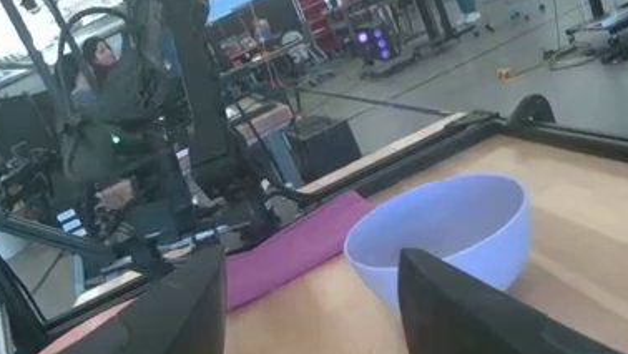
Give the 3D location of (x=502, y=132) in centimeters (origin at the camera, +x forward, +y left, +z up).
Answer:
(76.2, -25.6, 6.1)

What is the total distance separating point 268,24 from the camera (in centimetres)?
440.9

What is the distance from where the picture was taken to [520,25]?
170.10 inches

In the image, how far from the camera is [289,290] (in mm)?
596

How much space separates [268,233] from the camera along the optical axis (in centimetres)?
71.0

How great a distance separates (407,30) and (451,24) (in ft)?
1.181

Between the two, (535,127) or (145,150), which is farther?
(535,127)

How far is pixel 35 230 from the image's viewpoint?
26.90 inches

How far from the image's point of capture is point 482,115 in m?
0.814

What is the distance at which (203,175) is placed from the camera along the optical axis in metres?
0.692

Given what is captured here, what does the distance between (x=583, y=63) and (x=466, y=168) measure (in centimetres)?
314.5

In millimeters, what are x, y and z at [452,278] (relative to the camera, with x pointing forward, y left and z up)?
(91, -23, -17)

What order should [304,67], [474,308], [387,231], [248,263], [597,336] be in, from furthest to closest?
[304,67] > [248,263] > [387,231] > [597,336] > [474,308]

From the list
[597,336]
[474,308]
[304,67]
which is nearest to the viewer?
[474,308]

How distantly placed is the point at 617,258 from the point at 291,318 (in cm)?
28.8

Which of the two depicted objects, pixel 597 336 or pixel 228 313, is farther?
pixel 228 313

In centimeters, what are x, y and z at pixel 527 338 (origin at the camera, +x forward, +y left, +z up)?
(7.1, -2.7, -2.1)

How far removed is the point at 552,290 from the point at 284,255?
1.035ft

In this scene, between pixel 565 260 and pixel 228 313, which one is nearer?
pixel 565 260

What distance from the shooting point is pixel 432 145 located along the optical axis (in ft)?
2.596

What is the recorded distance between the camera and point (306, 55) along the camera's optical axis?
450.3 centimetres

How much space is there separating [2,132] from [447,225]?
3.584 meters

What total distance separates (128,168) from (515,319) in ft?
1.684
